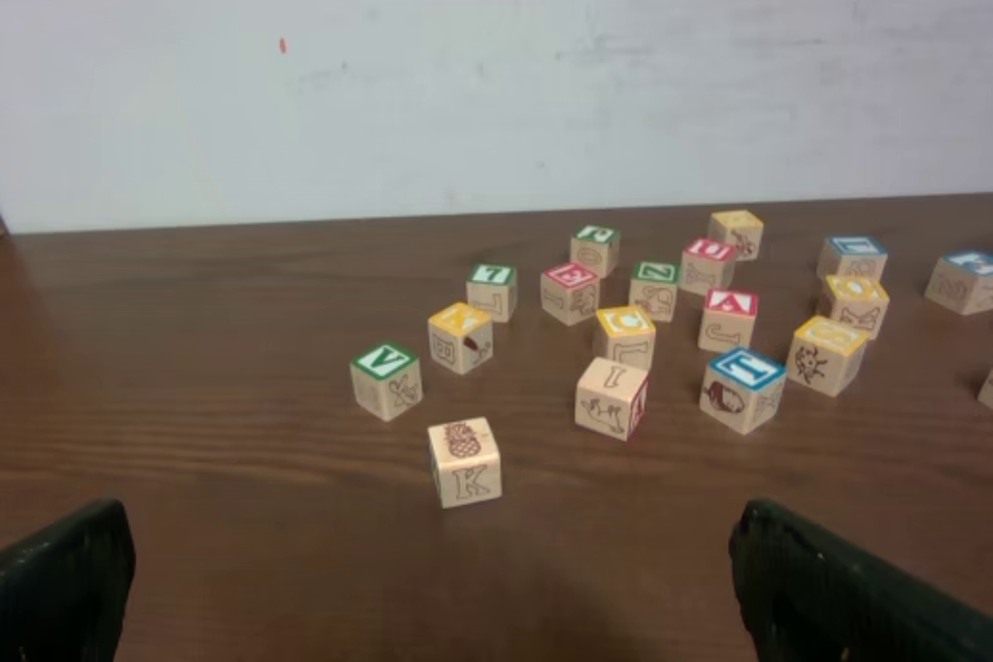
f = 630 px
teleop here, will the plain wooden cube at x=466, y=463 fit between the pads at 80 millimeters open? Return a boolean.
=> true
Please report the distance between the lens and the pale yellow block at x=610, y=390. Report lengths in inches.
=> 12.8 inches
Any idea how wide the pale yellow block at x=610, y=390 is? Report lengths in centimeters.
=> 3.6 centimeters
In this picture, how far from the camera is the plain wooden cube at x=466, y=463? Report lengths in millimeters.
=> 291 millimeters
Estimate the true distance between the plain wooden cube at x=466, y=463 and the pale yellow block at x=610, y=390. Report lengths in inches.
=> 3.5 inches
